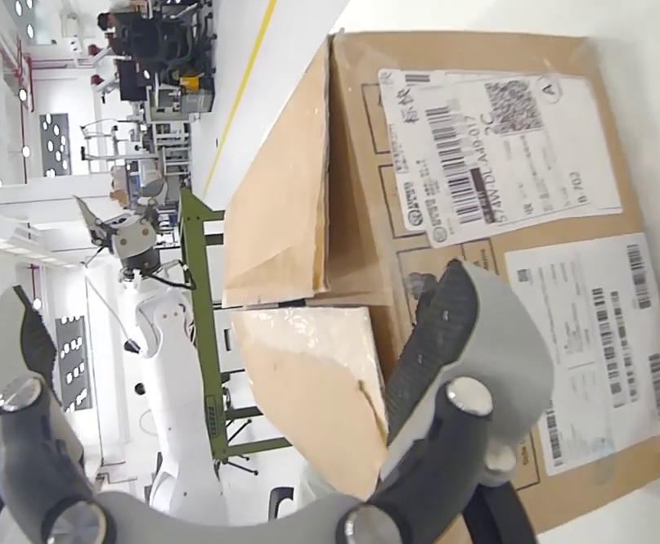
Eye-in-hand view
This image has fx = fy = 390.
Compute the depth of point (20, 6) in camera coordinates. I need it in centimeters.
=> approximately 463.4 cm
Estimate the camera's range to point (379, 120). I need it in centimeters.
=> approximately 19.8 cm
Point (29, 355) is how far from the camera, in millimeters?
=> approximately 79 mm
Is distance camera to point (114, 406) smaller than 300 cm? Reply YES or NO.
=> NO
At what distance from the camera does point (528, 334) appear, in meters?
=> approximately 0.091 m
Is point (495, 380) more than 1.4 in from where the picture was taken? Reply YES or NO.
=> YES
